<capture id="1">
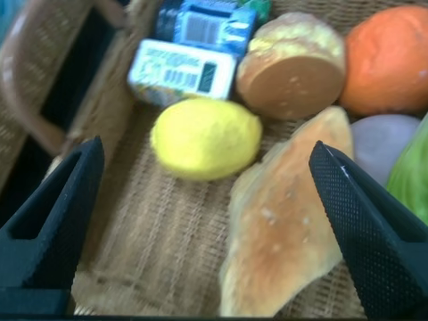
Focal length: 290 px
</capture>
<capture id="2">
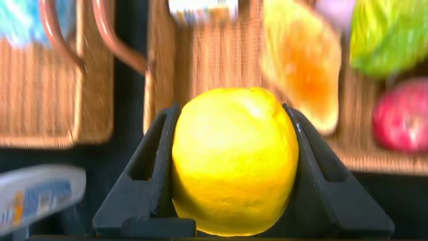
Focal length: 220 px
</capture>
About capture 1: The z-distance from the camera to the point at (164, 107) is 251 millimeters.
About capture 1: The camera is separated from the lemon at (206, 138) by 192 millimeters.
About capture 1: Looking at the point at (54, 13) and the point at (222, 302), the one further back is the point at (54, 13).
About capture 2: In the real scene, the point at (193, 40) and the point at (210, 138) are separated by 226 millimeters, point to point.
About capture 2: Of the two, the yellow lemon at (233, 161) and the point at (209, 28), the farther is the point at (209, 28).
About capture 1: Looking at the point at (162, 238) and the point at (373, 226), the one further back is the point at (162, 238).
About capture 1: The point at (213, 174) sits 204 millimeters from the camera.
